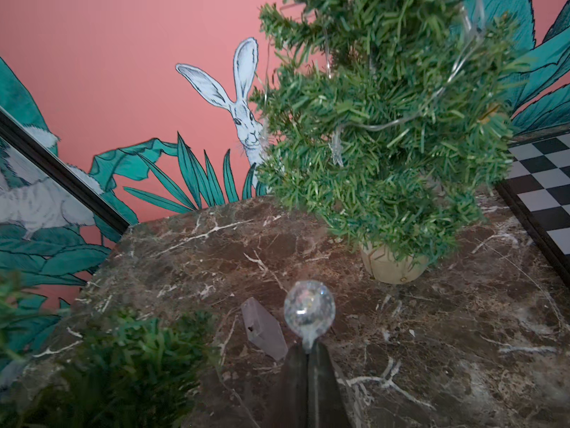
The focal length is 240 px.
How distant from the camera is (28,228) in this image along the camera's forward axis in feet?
2.031

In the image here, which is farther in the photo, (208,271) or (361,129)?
(208,271)

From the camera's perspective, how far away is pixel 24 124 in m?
0.616

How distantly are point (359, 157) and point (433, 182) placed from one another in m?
0.061

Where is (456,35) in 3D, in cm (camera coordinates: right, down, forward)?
(9.2, -8.9, 12.4)

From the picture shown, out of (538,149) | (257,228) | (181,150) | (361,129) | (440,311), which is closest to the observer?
(361,129)

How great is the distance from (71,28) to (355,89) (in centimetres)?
56.9

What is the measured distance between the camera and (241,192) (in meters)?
0.654

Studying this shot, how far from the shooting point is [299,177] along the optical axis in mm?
200

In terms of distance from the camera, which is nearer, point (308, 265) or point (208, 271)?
point (308, 265)

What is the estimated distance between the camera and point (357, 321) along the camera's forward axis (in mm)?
311

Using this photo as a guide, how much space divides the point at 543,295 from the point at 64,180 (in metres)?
0.990

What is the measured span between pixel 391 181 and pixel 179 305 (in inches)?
17.15

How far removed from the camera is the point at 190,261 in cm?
53.6

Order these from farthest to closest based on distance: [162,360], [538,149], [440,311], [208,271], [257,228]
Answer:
[257,228] > [208,271] > [538,149] > [440,311] > [162,360]

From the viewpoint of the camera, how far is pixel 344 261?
1.246 ft

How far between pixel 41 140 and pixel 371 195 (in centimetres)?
81.3

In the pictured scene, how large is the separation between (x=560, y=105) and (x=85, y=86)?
913 millimetres

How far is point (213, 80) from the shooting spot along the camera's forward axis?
48.5cm

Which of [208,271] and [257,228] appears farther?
[257,228]

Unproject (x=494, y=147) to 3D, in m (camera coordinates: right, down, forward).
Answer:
(0.133, -0.039, 0.142)

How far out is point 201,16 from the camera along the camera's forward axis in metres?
0.423

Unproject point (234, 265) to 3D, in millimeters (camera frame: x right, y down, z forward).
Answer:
(-96, 95, 475)
